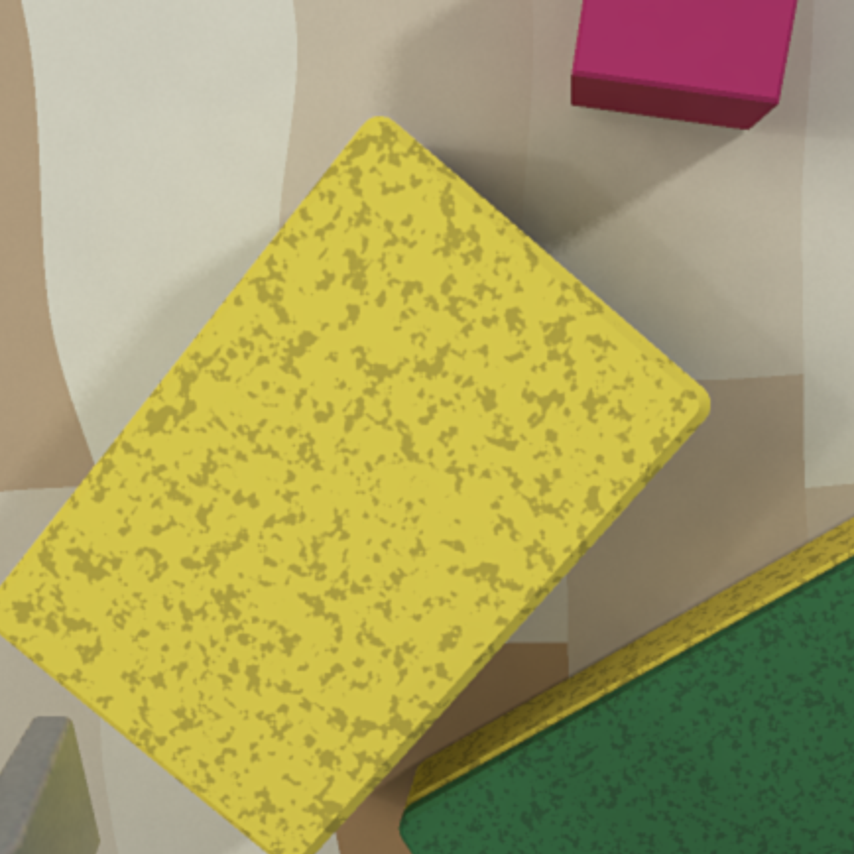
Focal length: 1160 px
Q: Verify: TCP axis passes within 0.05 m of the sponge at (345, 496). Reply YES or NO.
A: YES
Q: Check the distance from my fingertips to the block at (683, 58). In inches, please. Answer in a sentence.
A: The Euclidean distance from the gripper fingertips to the block at (683, 58) is 4.4 in.
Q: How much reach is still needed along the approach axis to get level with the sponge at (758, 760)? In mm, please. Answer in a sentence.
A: The forward offset of the sponge at (758, 760) from the gripper's fingertips along the tool axis is 48 mm.
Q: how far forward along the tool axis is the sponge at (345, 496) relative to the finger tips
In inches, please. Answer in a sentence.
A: Measured along the approach axis, the fingertips are short of the sponge at (345, 496) by 2.4 in.
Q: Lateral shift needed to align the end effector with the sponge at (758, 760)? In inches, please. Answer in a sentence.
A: Measured sideways from the fingers, the position of the sponge at (758, 760) is 1.8 in to the right.
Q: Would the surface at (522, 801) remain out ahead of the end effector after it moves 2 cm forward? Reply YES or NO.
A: YES
